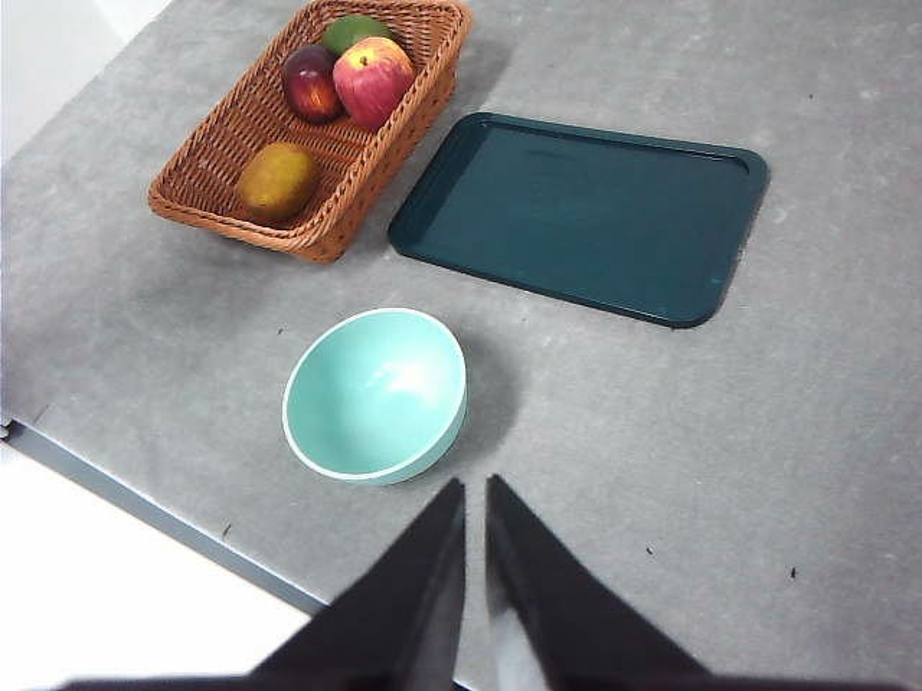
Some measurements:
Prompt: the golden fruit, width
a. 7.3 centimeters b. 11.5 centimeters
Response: a

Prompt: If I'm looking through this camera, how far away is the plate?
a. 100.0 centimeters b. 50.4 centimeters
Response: b

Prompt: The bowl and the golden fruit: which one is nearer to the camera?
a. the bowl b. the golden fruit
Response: a

